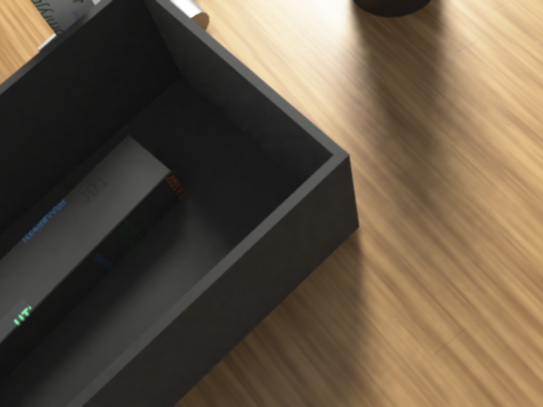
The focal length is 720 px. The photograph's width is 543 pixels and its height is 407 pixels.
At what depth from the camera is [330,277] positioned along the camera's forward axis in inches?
20.02

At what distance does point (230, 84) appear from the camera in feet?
1.575

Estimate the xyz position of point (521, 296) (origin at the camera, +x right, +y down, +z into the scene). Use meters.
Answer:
(0.167, 0.062, 0.483)

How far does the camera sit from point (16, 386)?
0.512 metres

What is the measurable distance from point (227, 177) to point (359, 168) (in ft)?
0.325

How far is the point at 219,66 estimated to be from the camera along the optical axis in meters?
0.469

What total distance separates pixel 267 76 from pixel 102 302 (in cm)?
21.7

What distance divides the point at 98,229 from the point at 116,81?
4.49 inches

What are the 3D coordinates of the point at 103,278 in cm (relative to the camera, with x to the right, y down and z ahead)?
(-12.3, 5.5, 53.3)

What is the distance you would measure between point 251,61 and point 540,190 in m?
0.243

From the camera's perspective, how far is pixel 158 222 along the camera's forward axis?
1.779ft

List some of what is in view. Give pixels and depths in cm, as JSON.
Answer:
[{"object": "box", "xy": [54, 267], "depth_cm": 49.6}]

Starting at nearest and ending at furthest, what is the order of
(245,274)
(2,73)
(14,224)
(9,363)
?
(245,274) → (9,363) → (14,224) → (2,73)

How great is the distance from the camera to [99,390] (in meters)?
0.382

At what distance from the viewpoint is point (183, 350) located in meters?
0.432

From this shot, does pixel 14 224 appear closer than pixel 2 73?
Yes

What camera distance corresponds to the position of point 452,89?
548mm

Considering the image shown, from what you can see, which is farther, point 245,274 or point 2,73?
point 2,73
